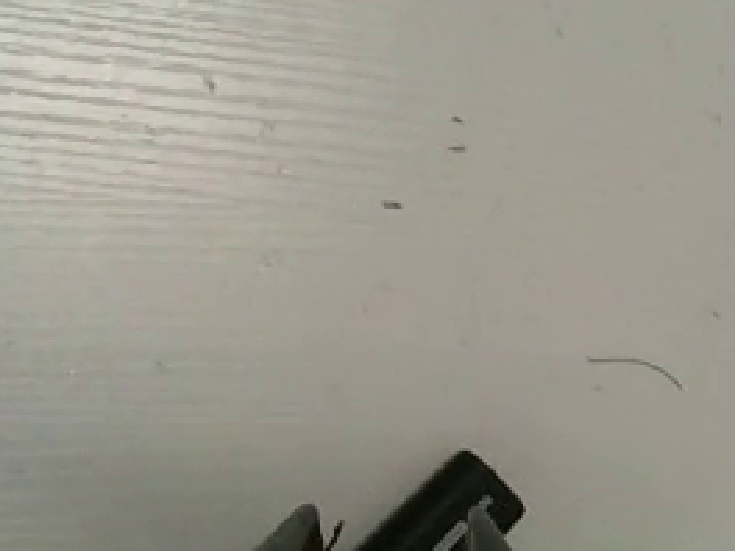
How long would a straight line from the spot at 413,535 to point 538,109 be? Report lengths in cm. No need to be exact. Just the number. 11
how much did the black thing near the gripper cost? i can't tell its price from a photo.
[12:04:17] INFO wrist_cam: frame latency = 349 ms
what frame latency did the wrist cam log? the log gives a frame latency of 349 ms.
how far is point 689,98 from point 516,4 in real life
Report lengths in cm. No need to be exact. Just the number. 5
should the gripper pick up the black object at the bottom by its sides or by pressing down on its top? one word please sides
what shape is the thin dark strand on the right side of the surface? it's a thin, gently curved line, like an arc.
